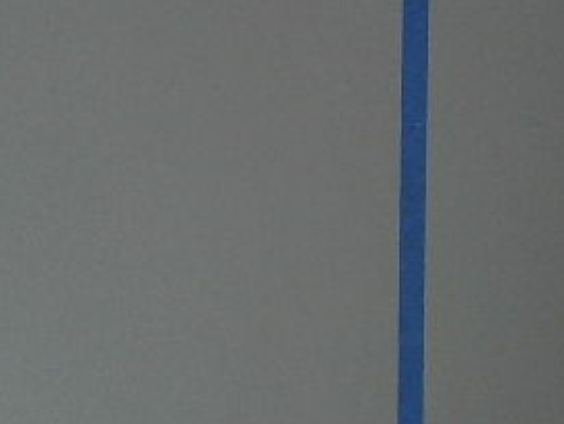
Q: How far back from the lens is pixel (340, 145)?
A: The distance between the lens and pixel (340, 145) is 14.5 in.
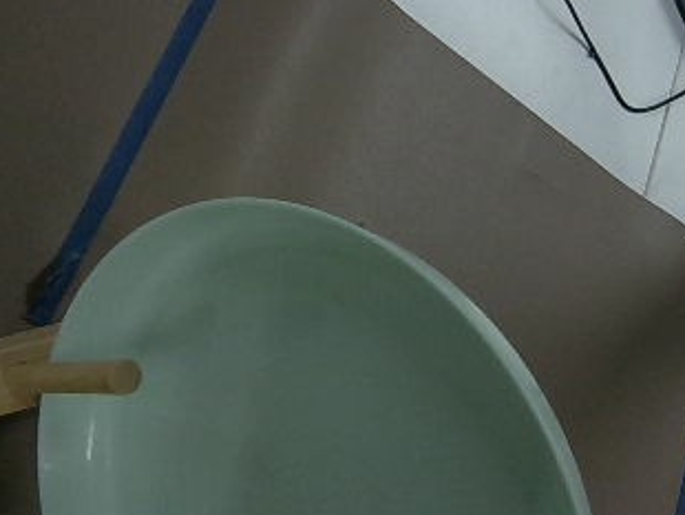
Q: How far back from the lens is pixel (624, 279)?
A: The distance between the lens and pixel (624, 279) is 23.8 in.
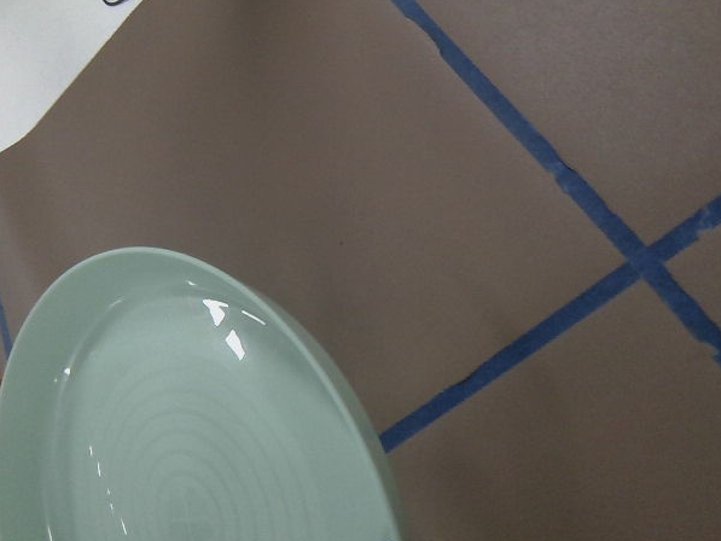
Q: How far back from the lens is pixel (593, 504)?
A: The distance between the lens and pixel (593, 504) is 9.6 in.
